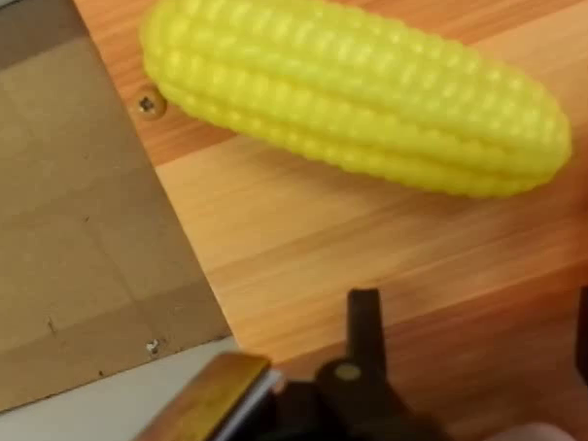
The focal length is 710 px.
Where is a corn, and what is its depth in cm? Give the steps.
Pixel: (289, 67)
Opposite edges: (144, 21), (566, 159)
Apparent span = sqrt((566 - 144)**2 + (159 - 21)**2) = 444 px
Actual span ~ 8.9 cm
Distance from the camera = focal length * actual span / apparent span = 710 * 8.9 / 444 = 14.2 cm
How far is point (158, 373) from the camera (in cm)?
30.1
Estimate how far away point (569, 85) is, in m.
0.16
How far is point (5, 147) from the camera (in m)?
0.27
